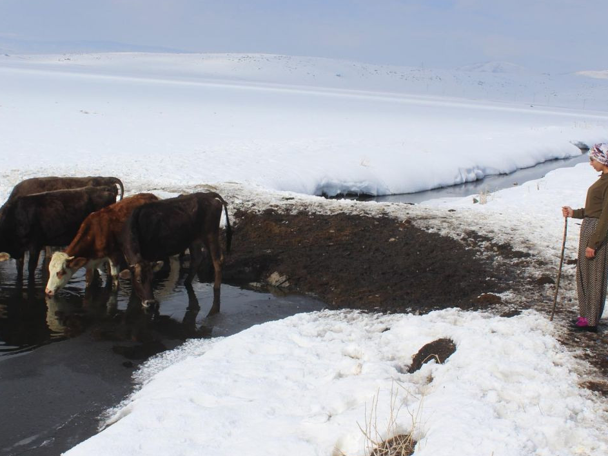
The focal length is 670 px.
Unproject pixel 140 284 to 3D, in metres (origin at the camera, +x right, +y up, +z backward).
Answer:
(-2.45, -0.84, -10.04)

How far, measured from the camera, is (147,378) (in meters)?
7.33

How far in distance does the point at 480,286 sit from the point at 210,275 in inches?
182

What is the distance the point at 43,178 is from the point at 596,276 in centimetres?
963

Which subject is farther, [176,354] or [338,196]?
[338,196]

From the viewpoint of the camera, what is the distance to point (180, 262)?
40.4 feet

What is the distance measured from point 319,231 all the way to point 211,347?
5317 mm

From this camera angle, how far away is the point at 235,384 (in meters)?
6.77

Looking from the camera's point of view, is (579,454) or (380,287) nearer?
(579,454)

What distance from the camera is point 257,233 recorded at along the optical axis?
44.1 ft

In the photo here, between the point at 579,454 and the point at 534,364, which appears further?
the point at 534,364

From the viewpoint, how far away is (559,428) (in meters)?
5.48

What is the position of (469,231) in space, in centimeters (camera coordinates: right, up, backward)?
(319, -7, -1313)

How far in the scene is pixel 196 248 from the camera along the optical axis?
11.3 meters

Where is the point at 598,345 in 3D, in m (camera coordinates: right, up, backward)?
(3.24, -1.29, -7.59)

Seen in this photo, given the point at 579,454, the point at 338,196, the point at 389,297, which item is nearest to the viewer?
the point at 579,454

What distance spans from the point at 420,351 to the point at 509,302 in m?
2.52

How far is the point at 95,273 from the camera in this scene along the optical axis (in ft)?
36.5

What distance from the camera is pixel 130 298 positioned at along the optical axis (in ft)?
34.0

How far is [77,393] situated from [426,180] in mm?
19304

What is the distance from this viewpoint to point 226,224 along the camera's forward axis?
1214cm

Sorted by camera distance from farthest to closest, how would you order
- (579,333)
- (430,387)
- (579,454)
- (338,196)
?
(338,196)
(579,333)
(430,387)
(579,454)

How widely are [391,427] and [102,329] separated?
15.7ft
